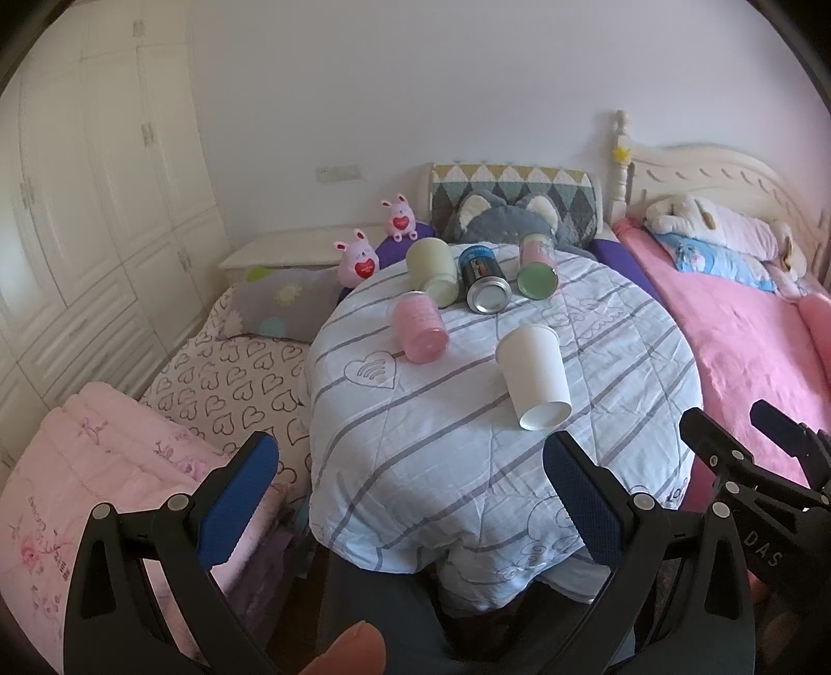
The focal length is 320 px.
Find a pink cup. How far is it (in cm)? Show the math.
Position in the image: (416, 322)
Opposite edges: (403, 294), (435, 359)
Size in the image = √((435 − 403)² + (359 − 294)²) = 72 px
Physical size ≈ 9.0 cm
Distance from the camera = focal length × physical size / size in the image = 320 × 9.0 / 72 = 40.0 cm
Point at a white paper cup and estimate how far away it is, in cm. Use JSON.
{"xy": [529, 357], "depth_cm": 29.5}
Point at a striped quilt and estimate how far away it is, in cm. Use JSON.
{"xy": [425, 467], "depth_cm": 27.9}
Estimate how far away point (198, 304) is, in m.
1.748
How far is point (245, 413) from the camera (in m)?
0.923
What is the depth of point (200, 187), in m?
1.563
